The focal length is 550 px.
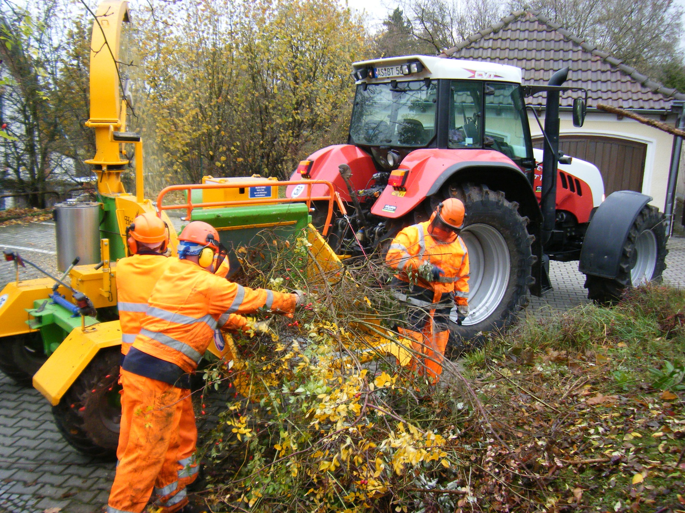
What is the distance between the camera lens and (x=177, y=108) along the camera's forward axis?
9742 millimetres

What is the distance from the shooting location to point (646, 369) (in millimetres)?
3523

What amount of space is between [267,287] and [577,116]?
340 cm

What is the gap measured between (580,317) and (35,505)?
13.7 feet

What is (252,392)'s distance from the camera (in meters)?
3.15

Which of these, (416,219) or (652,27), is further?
(652,27)

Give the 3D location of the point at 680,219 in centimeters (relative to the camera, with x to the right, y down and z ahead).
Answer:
(798, -87, 1288)

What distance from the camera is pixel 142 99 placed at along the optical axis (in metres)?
9.63

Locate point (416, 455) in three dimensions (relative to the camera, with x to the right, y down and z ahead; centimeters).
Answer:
(32, 88, 239)

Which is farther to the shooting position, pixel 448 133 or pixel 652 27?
pixel 652 27

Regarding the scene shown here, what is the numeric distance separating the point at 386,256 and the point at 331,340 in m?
1.09

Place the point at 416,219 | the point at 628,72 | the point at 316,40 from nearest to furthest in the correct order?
the point at 416,219
the point at 316,40
the point at 628,72

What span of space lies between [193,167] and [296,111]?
2.26 m

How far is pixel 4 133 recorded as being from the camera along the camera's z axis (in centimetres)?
375

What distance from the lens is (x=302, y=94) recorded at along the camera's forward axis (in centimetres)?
1002

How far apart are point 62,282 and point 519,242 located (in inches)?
146

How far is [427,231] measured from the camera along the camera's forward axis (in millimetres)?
4066

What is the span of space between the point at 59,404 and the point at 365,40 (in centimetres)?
992

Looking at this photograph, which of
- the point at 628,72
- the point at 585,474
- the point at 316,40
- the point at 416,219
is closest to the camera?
the point at 585,474

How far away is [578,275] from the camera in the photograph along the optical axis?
8.10m

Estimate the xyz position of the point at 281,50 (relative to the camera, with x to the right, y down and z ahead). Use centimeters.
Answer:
(-108, -362, 957)

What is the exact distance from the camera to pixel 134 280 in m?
3.14
